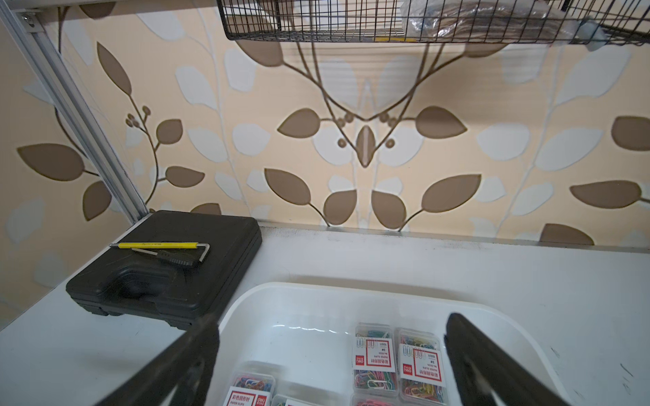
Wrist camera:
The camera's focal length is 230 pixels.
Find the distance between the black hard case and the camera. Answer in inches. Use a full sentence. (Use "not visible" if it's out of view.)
The black hard case sits 14.5 inches from the camera.
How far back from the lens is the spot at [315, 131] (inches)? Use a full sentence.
Seen from the camera, the spot at [315, 131] lies at a depth of 17.1 inches.
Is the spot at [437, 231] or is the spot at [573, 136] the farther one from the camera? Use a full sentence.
Seen from the camera, of the spot at [437, 231] and the spot at [573, 136] the further one is the spot at [437, 231].
